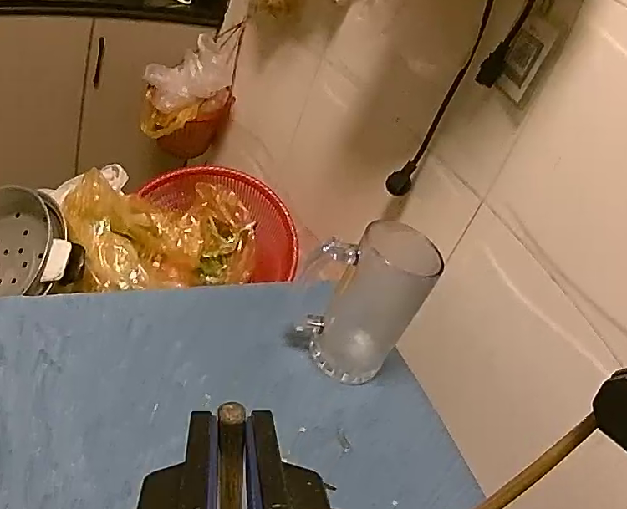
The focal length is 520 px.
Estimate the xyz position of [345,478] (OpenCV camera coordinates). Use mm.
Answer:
(33, 192, 416)

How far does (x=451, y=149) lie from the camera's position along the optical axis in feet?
2.142

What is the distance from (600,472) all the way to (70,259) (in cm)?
71.8

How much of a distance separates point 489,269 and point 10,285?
0.682 m

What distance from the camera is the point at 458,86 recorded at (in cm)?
62.7

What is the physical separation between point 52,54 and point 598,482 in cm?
137.0

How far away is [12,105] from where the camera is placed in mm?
1132

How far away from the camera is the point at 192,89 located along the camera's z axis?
3.644 feet

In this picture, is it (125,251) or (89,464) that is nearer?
(89,464)

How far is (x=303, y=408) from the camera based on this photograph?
0.461 m

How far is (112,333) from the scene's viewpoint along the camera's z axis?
44.1 centimetres

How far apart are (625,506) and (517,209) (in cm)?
35.2

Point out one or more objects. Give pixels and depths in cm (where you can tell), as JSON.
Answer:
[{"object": "pale chopstick", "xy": [508, 493], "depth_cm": 15.6}, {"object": "dark chopstick", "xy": [227, 498]}]

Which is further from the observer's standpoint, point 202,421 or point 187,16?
point 187,16

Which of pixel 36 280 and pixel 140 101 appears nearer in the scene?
pixel 36 280

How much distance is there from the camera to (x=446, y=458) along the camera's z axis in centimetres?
47.6

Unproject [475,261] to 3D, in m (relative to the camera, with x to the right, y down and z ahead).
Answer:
(0.205, 0.006, 0.625)

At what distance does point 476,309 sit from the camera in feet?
2.049
